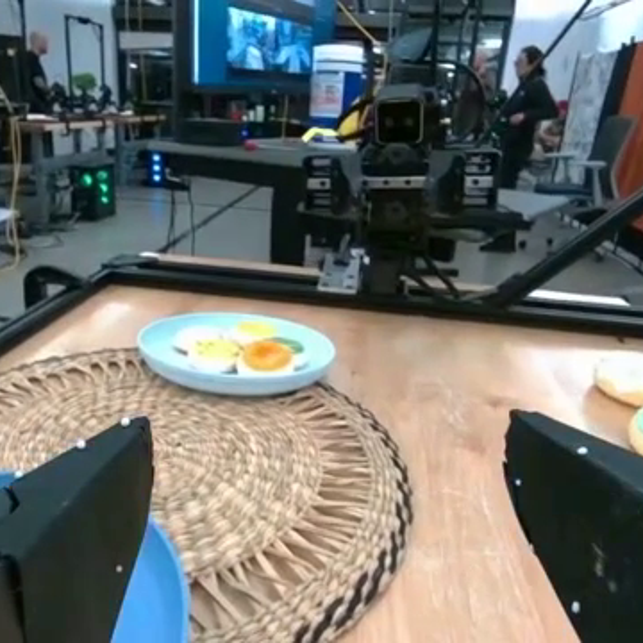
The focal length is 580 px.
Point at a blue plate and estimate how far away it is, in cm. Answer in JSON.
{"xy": [165, 358], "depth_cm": 52.5}
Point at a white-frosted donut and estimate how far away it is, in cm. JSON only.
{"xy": [642, 377], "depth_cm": 52.2}
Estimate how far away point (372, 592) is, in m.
0.30
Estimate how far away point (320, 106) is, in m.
1.22
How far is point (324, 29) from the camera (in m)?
1.50
